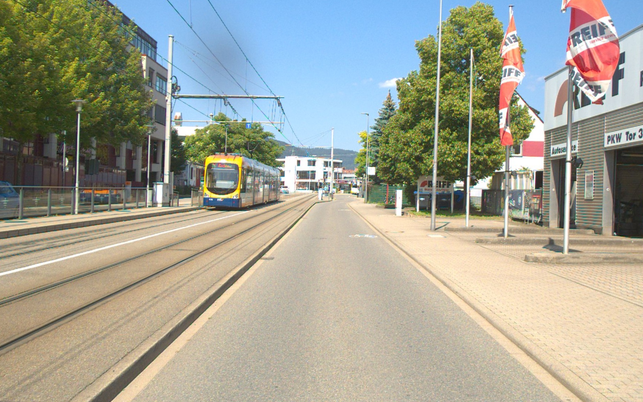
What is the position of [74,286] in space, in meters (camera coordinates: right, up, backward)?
(-3.37, -1.11, -8.31)

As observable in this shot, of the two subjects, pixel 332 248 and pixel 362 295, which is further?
pixel 332 248

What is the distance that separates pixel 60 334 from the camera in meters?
5.70

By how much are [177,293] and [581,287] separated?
6176mm

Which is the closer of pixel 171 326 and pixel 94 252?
pixel 171 326

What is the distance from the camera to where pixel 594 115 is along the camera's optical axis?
23.0m

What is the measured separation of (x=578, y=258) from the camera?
1280 cm

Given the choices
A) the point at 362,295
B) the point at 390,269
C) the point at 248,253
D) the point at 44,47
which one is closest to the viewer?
the point at 362,295

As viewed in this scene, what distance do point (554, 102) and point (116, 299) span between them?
24.0m

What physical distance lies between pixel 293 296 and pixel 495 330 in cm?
302

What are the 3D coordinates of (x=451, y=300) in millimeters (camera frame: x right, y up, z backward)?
(1800, -1311, -8359)

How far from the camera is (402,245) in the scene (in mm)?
16356

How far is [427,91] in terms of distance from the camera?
3519 cm

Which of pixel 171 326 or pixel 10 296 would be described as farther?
pixel 10 296

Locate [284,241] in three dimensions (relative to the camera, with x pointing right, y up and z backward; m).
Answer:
(-1.09, -1.14, -17.96)

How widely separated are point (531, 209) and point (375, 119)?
4307cm

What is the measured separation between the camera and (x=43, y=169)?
4240 cm

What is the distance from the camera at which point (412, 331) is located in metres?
6.54

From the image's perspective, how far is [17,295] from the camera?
7.54m

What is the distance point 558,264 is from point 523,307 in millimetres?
5060

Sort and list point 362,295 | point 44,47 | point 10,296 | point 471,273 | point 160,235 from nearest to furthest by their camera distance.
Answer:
point 10,296
point 362,295
point 471,273
point 160,235
point 44,47

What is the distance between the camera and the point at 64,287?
8.29 meters

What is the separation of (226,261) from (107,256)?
7.60ft
